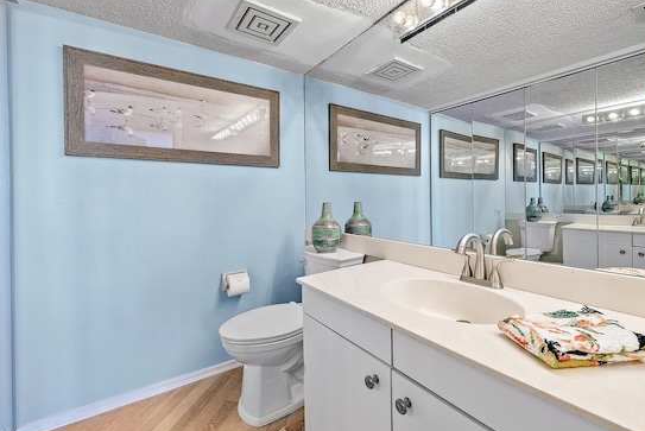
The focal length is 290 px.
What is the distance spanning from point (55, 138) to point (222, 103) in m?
0.87

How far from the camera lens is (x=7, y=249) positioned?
1.40 meters

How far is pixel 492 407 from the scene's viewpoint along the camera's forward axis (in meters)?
0.58

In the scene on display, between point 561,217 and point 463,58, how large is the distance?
0.78m

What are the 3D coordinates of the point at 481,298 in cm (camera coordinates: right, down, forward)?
(57, 29, 101)

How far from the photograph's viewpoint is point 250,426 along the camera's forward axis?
1.49 m

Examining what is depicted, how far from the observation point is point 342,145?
198 cm

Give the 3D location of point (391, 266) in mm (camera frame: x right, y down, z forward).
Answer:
(338, 244, 1387)

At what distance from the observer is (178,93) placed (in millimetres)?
1731

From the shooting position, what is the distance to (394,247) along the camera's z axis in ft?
4.99

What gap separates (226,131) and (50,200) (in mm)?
958

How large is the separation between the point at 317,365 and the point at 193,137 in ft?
4.83

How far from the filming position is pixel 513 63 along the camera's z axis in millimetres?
1042

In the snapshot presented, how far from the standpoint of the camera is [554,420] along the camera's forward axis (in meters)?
0.49

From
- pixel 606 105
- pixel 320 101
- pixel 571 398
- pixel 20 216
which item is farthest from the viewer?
pixel 320 101

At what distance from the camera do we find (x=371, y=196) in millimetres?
1848

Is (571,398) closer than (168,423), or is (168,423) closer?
(571,398)

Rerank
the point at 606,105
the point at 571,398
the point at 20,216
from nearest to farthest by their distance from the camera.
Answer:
the point at 571,398 < the point at 606,105 < the point at 20,216

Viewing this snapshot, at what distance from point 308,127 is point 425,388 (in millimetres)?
1849

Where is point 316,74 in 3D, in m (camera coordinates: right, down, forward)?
(-0.04, -1.04, 2.06)

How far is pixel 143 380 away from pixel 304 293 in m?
1.24

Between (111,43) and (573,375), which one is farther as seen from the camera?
(111,43)

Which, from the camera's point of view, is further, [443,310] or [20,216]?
[20,216]
